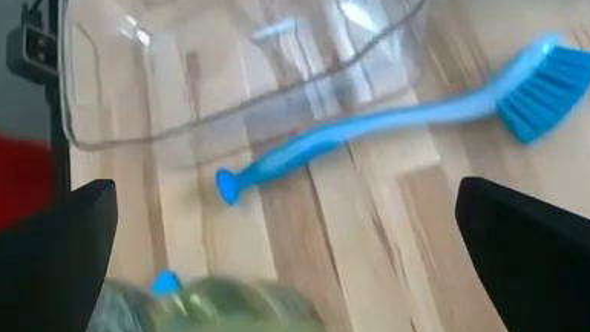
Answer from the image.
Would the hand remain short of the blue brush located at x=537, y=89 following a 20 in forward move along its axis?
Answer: No.
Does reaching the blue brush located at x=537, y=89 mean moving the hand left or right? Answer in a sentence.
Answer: Relative to my fingers, the blue brush located at x=537, y=89 is on my right.
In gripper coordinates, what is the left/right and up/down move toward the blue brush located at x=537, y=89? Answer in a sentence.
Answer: The in-plane displacement from the gripper axis to the blue brush located at x=537, y=89 amounts to 6.4 in to the right and 1.4 in down.
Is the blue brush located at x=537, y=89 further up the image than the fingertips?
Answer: Yes.
